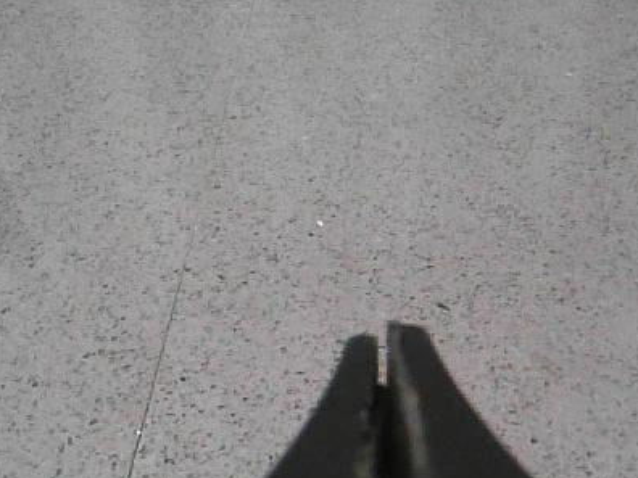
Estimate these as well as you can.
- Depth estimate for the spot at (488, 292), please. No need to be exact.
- 0.37 m
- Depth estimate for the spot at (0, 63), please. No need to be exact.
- 0.53 m
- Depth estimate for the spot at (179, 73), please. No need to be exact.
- 0.51 m
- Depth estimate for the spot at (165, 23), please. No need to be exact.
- 0.56 m
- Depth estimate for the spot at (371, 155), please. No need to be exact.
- 0.44 m
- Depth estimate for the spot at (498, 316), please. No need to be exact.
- 0.36 m
